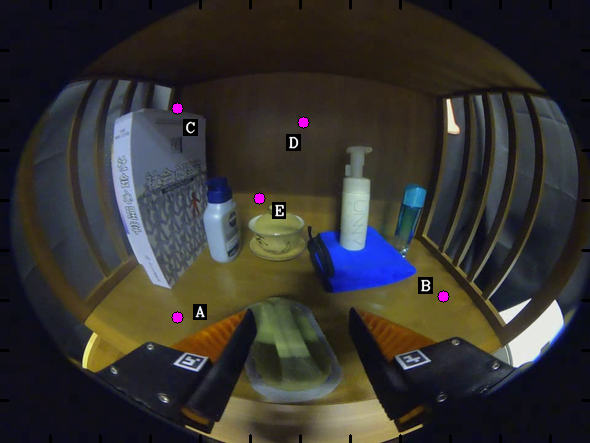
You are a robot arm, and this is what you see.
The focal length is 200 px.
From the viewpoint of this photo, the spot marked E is 37.7 cm away.
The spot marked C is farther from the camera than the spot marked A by 12.3 cm.
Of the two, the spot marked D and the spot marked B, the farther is the spot marked D.
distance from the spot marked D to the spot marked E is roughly 18.2 cm
